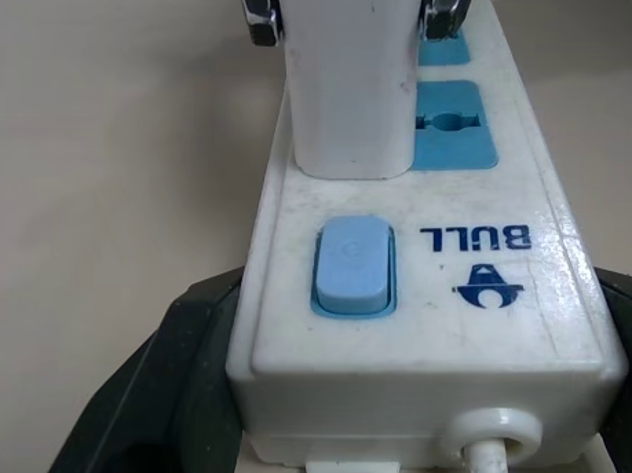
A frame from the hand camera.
What's the depth to the matt blue switch located at (351, 264), in cm? Leave out the unit. Answer: 8.3
Distance from the matt blue switch located at (351, 264) to the power strip located at (420, 314), in cm? Leave out the unit. Answer: 1.3
Tell me the distance between the camera and the power strip located at (420, 314). Give it in cm. Leave out the unit. Answer: 8.0
From the camera, how far is the spot at (329, 66), in cm? Leave out the unit. Answer: 8.4
Estimate depth: the spot at (353, 325). Give it in cm. Leave out the unit. Answer: 7.9
